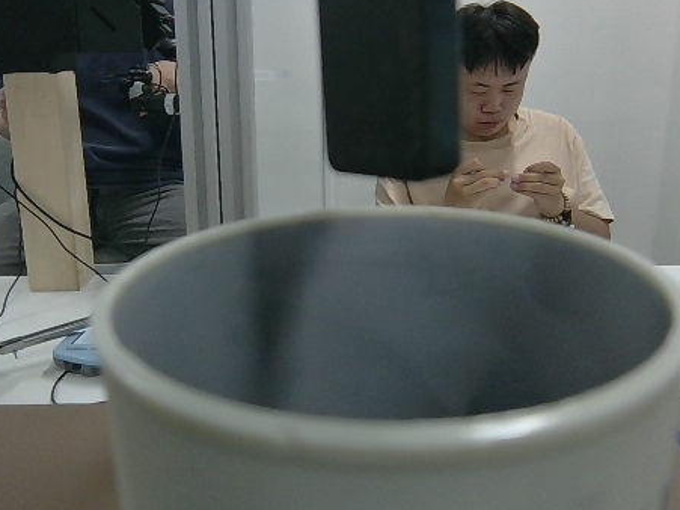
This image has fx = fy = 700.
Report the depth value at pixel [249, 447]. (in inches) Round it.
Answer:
approximately 3 in
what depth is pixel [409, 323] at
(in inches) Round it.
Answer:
approximately 6 in
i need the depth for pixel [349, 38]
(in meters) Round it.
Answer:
approximately 0.13 m
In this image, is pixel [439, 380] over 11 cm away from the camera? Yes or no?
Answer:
yes
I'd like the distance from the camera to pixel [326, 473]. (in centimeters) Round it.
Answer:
approximately 7 cm
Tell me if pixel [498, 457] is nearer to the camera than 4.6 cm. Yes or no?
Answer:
no
